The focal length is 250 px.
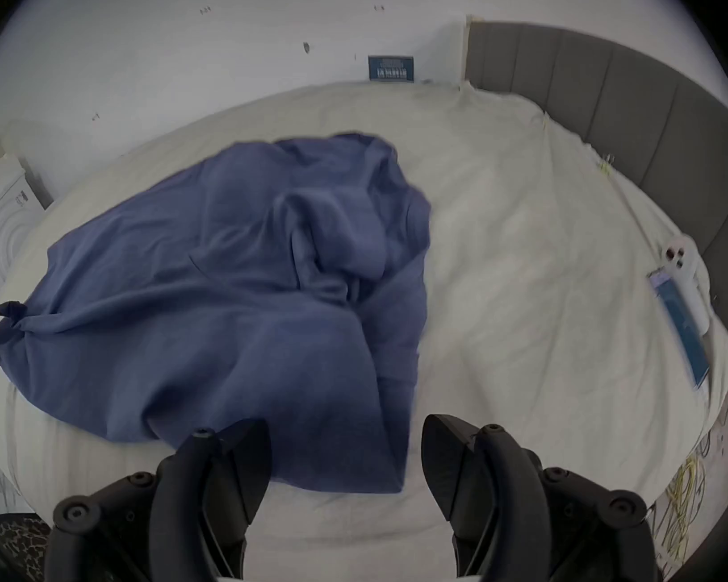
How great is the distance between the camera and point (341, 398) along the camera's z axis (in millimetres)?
94

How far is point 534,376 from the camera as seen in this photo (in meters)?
0.131

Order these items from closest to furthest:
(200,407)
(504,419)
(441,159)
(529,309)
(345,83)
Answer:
(200,407)
(504,419)
(529,309)
(441,159)
(345,83)

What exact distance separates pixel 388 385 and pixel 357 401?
0.017m

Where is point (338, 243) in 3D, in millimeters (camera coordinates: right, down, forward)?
(-13, -25, 135)

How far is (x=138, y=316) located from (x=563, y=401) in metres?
0.283

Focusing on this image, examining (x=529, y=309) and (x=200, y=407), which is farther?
(x=529, y=309)

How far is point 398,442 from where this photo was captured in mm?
91

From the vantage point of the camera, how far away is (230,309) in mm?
124

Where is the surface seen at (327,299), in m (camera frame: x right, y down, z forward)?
(-0.018, 0.004, 0.125)

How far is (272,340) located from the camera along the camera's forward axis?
0.109 m

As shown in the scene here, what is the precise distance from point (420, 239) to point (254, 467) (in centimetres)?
17.4

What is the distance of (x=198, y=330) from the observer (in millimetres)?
115

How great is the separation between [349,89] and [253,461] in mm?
832

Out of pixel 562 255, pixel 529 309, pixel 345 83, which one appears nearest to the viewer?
pixel 529 309

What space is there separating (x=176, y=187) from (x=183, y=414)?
0.314 metres

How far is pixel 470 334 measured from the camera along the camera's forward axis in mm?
150

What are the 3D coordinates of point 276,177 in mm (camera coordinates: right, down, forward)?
(-79, -106, 211)

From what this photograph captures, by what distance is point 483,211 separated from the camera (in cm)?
21.4

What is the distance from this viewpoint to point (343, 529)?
0.089 m

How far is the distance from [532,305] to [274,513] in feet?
0.690

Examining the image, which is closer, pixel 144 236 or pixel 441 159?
pixel 144 236

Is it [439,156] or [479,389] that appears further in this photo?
[439,156]
